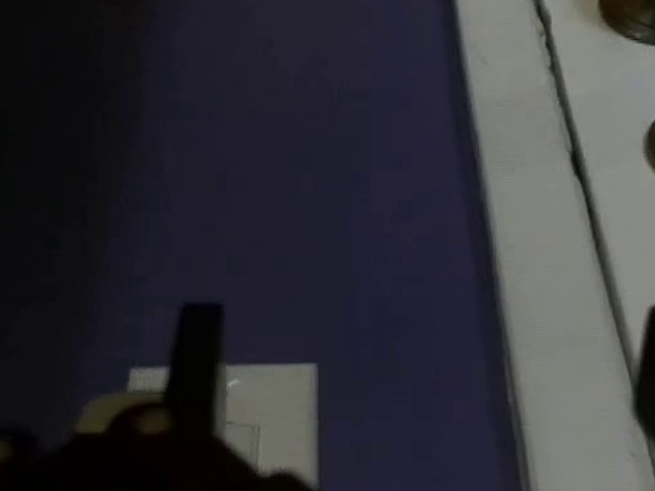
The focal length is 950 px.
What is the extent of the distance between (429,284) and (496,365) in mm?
47

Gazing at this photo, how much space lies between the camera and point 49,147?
0.478 meters

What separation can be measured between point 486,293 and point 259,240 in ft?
0.341

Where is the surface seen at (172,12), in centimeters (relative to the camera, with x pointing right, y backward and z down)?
(-9.0, -54.0, -13.4)

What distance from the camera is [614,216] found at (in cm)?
43.4

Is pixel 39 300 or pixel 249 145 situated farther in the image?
pixel 249 145

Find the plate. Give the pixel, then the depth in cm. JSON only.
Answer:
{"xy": [282, 398], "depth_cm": 38.1}

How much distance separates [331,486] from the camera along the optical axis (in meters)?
0.358

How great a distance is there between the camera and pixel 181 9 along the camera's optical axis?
541 mm

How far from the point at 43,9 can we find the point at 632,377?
384 mm

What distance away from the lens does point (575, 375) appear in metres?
0.367

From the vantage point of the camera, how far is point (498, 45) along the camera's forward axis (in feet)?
1.607

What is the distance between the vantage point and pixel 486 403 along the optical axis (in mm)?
377

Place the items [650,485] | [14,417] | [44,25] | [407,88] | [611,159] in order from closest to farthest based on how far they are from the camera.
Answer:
[650,485] < [14,417] < [611,159] < [407,88] < [44,25]

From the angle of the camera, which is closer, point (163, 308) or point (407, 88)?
point (163, 308)

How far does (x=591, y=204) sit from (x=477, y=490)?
15.4cm

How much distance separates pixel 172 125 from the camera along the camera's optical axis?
1.586 feet

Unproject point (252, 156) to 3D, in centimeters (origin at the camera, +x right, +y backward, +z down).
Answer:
(-3.7, -46.6, -4.4)
